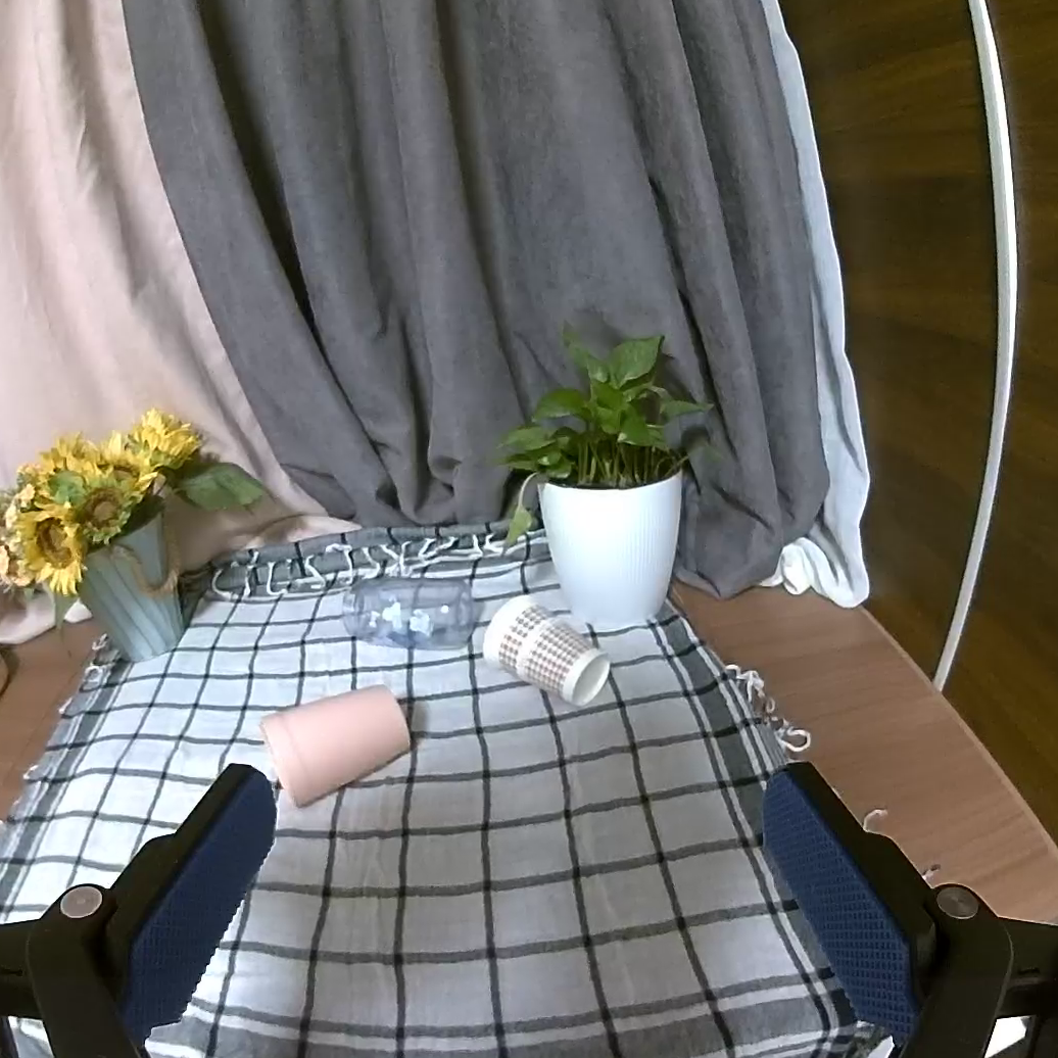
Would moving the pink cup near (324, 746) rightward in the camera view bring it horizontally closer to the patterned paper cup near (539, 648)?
yes
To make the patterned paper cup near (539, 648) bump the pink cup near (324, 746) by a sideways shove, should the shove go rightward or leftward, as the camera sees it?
leftward
